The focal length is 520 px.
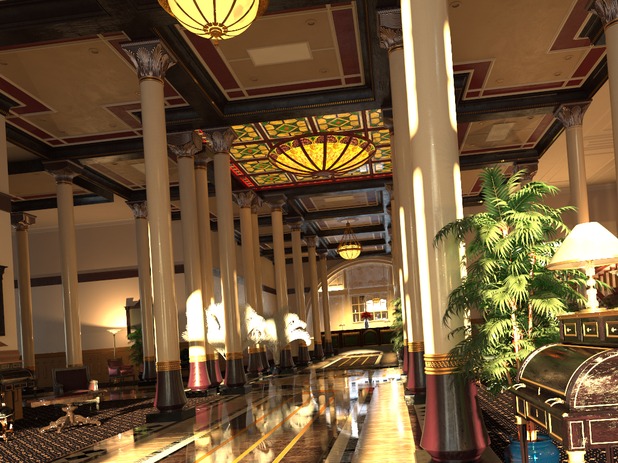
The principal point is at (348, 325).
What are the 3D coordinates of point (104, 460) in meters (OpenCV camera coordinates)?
(-2.55, 1.42, 5.47)

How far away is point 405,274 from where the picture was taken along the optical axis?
7.91 meters

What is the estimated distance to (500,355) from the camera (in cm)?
341

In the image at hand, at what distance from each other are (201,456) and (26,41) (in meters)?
7.05

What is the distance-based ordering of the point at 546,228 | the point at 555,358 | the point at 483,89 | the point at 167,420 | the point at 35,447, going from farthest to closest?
the point at 483,89 → the point at 167,420 → the point at 35,447 → the point at 546,228 → the point at 555,358

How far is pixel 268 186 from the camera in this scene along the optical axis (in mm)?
17083

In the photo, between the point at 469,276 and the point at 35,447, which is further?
the point at 35,447

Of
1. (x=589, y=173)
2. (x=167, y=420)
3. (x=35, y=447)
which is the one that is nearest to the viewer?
(x=35, y=447)

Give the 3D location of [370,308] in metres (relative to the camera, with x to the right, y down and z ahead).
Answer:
(1.29, -1.05, 33.21)

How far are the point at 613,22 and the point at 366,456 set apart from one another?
288 inches

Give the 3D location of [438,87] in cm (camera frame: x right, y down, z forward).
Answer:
(61, -171, 377)

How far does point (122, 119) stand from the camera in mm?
11446

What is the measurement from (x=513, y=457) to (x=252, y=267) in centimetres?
1402

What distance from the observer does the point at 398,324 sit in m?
12.0

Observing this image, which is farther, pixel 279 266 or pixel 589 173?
pixel 589 173

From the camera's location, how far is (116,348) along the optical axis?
2046 cm

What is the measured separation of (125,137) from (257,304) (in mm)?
6533

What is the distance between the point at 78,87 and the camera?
9.96 metres

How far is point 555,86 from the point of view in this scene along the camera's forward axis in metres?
11.6

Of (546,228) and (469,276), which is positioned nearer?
(546,228)

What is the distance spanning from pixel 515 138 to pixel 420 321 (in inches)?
364

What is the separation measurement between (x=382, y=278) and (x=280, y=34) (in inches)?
971

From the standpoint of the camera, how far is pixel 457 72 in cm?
1053
